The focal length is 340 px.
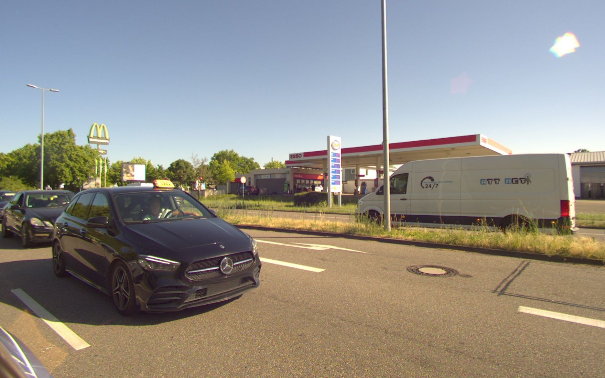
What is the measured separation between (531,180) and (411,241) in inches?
156

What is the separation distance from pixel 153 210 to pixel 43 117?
104ft

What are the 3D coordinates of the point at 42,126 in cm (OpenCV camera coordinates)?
(-2276, -533, 2923)

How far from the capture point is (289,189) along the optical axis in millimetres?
54067

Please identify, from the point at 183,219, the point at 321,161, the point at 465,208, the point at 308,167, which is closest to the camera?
the point at 183,219

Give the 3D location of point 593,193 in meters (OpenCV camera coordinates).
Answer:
(7.28, 0.10, 8.81)

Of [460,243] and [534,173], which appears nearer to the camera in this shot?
[460,243]

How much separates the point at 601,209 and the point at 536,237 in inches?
99.8

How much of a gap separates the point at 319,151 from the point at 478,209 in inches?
1289

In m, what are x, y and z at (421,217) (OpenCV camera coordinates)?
(3.89, 0.91, 11.44)

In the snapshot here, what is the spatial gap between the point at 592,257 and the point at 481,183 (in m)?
4.09

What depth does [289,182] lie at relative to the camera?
2147 inches

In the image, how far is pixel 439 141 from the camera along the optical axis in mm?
33344

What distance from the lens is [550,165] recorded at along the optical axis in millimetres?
9388

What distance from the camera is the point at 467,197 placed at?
34.7ft

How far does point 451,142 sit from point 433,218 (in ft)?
79.0

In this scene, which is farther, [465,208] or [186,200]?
[465,208]

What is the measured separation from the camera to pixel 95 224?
4367 millimetres

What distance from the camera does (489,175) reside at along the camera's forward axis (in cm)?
1030

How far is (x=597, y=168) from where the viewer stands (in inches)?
347

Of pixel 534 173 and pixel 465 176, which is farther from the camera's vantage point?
pixel 465 176

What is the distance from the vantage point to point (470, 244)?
812 cm

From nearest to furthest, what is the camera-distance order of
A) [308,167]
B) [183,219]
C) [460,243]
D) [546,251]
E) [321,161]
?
[183,219] < [546,251] < [460,243] < [321,161] < [308,167]
